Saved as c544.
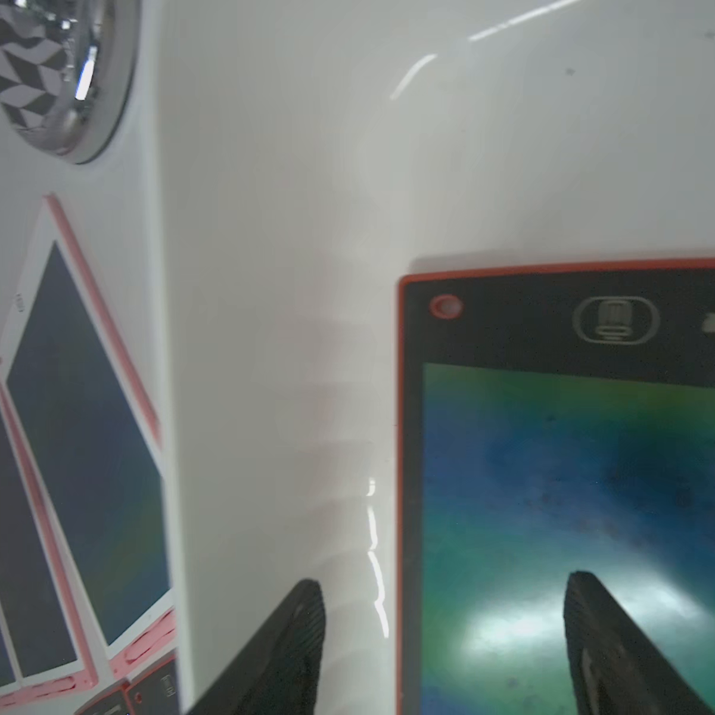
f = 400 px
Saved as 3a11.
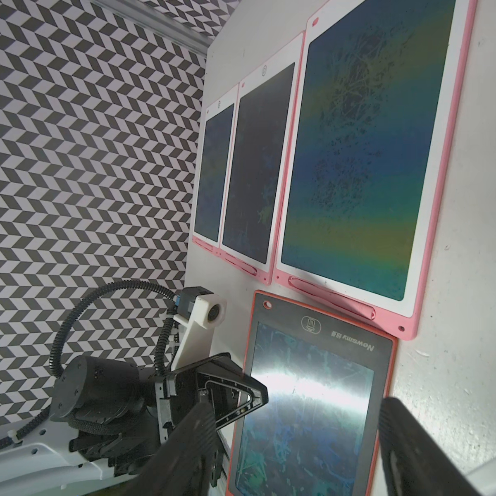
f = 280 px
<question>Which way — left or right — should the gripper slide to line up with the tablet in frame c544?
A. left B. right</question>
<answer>A. left</answer>
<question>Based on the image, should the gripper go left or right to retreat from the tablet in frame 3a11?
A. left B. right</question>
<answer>A. left</answer>
